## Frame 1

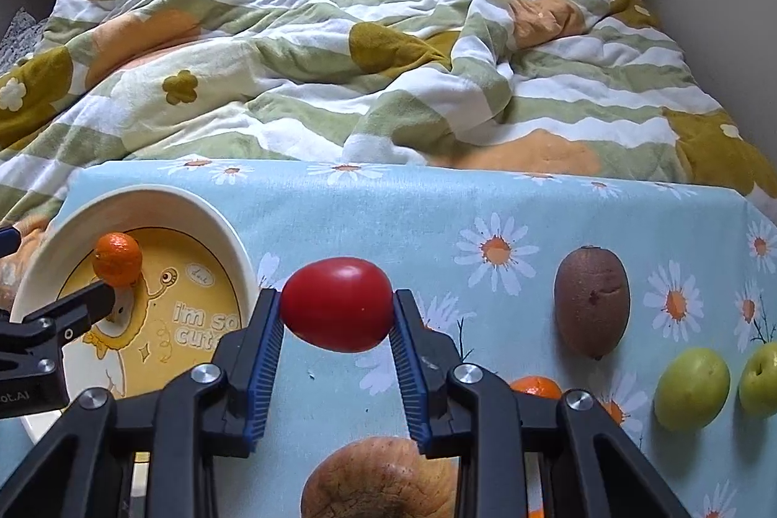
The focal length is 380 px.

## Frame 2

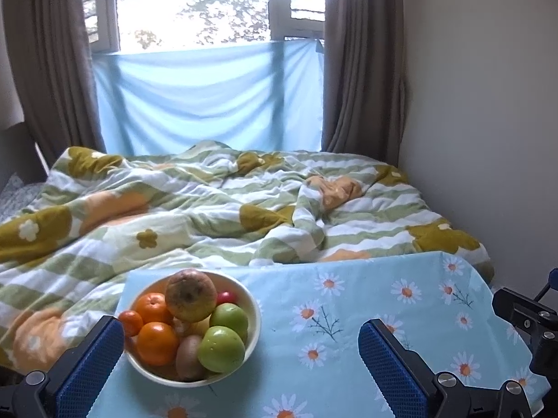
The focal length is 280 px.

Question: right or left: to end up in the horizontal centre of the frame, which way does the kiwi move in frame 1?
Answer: Left

